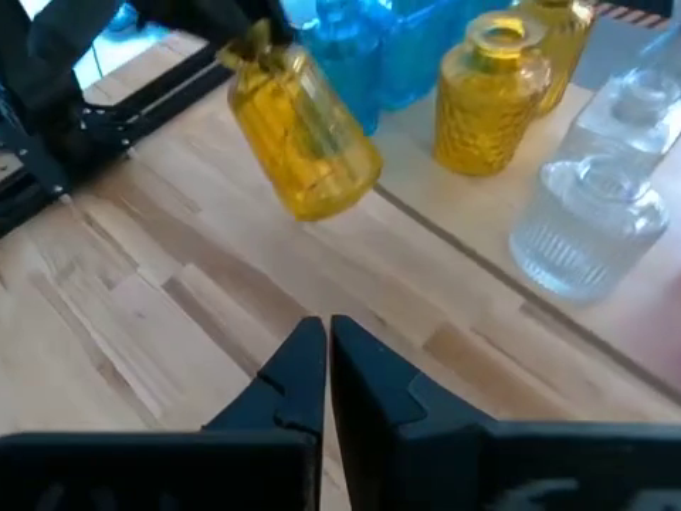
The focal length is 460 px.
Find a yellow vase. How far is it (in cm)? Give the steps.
Location: (315, 151)
Edge pixels: (235, 43), (350, 205)
Size in the image = sqrt((350 - 235)^2 + (205 - 43)^2) = 199 px
True size: about 11.0 cm
Distance from the camera = focal length * true size / size in the image = 460 * 11.0 / 199 = 25.4 cm
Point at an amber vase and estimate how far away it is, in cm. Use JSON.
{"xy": [561, 44], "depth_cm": 32.3}
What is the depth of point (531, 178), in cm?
34.3
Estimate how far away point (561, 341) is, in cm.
41.8
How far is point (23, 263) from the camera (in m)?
0.560
